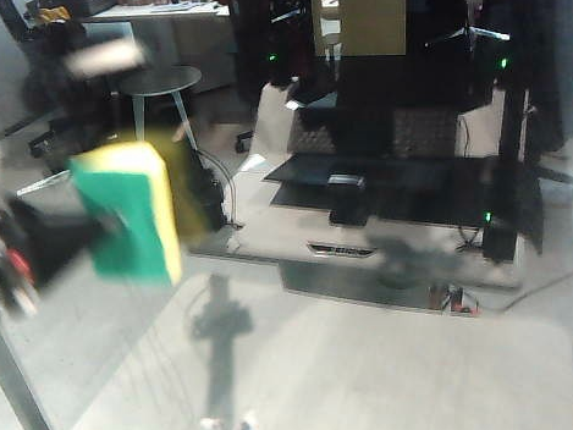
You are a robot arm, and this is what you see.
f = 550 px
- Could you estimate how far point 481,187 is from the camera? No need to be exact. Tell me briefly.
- Roughly 4 feet.
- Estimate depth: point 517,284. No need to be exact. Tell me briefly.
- About 3 feet from the camera.
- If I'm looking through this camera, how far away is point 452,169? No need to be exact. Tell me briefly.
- Around 4 feet.
